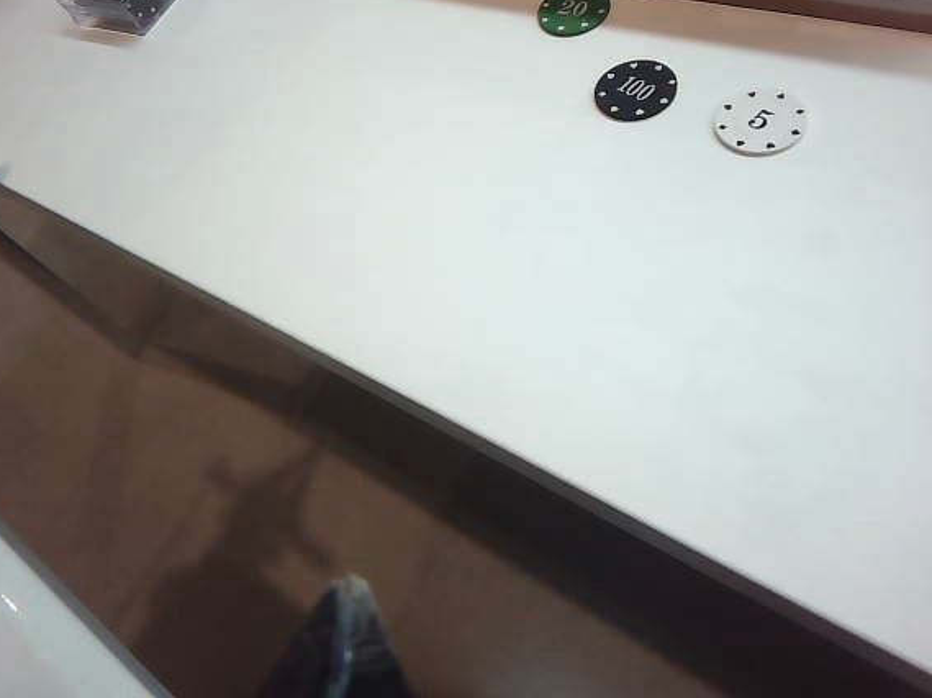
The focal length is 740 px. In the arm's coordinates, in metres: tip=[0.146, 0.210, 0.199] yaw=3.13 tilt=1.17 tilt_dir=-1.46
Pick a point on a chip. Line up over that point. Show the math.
Chip: pixel (572, 9)
Where the gripper would land: below the picture
Error right in the picture ≈ 0.042 m
Error up in the picture ≈ 0.340 m
Picture right, in the arm's axes = (cos(yaw), sin(yaw)) = (cos(3.13), sin(3.13)) = (-1.000, 0.012)
Picture up, in the arm's axes = (-sin(yaw), cos(yaw)) = (-0.012, -1.000)
Move = error right × picture right + error up × picture up = 0.042 × (-1.000, 0.012) + 0.340 × (-0.012, -1.000) = (-0.046, -0.339) m
Goal = tip + move = (0.146, 0.210) + (-0.046, -0.339) = (0.100, -0.129) m
Distance to move = √((-0.046)² + (-0.339)²) = 0.342 m
Already lined up (within 0.02 m)? 0.342 ≥ 0.02, so no
